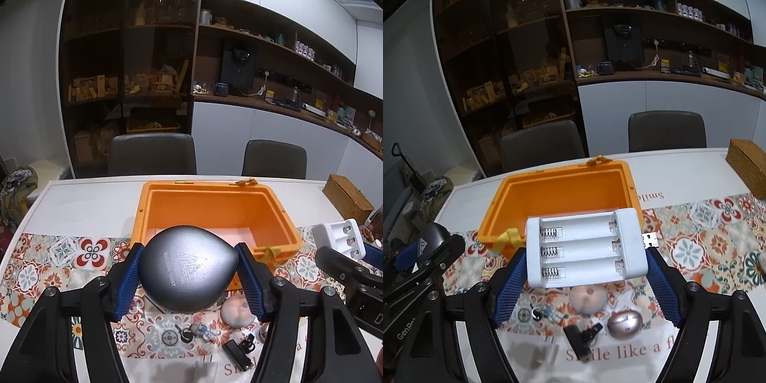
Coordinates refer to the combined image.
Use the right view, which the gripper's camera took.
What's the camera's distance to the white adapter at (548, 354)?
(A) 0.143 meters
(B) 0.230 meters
B
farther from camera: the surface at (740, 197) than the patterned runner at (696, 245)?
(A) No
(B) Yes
B
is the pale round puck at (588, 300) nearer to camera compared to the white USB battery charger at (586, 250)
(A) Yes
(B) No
B
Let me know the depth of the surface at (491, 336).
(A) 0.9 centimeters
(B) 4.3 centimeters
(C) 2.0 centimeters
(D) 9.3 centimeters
B
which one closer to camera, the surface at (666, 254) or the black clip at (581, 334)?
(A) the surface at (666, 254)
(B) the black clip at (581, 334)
B
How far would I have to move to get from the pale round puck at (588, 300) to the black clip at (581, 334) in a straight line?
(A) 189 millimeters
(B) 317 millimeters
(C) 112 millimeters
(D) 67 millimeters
D
